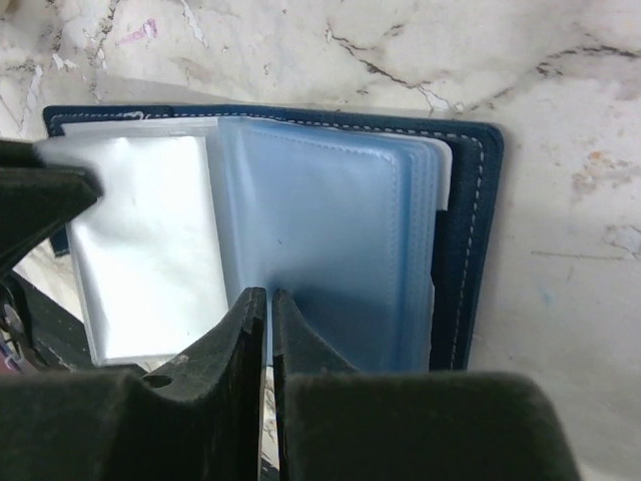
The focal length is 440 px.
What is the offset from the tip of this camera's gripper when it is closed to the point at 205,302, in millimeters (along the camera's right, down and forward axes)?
(-27, 4, 17)

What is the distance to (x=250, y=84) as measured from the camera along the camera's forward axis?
0.427 ft

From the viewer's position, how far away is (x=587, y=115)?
0.291 feet

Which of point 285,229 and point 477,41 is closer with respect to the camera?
point 477,41

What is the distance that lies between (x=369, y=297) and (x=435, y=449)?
95 mm

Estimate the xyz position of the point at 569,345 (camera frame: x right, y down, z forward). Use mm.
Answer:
(60, 25, 109)

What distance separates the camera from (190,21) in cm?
13.3

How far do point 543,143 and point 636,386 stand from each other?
6.0cm

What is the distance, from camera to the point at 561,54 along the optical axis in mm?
87

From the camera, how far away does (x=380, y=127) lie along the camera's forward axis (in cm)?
11.2

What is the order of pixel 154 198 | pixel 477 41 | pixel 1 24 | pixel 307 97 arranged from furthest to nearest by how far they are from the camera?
pixel 1 24
pixel 154 198
pixel 307 97
pixel 477 41

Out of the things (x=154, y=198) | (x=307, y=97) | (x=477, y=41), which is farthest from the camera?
(x=154, y=198)

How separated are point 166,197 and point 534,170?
4.41 inches

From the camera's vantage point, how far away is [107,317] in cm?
16.9

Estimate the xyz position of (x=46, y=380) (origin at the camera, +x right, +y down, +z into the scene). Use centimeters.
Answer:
(-2.2, 1.1, 3.2)

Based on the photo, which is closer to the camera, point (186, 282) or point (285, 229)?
point (285, 229)

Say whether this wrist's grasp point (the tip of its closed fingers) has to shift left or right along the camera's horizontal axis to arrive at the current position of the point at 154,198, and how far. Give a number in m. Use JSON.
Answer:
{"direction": "left", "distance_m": 0.041}

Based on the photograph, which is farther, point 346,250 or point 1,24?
point 1,24

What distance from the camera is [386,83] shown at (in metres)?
0.108

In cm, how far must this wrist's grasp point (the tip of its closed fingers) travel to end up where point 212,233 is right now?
3.1

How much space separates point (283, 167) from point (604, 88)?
0.077m

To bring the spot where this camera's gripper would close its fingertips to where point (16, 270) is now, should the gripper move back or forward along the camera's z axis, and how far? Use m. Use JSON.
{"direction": "forward", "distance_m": 0.182}

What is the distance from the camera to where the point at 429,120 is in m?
0.105

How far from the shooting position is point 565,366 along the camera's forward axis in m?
0.111

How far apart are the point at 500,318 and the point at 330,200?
0.177 ft

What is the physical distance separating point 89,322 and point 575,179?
171 millimetres

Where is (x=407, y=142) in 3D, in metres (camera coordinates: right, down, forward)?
(0.020, -0.023, 0.106)
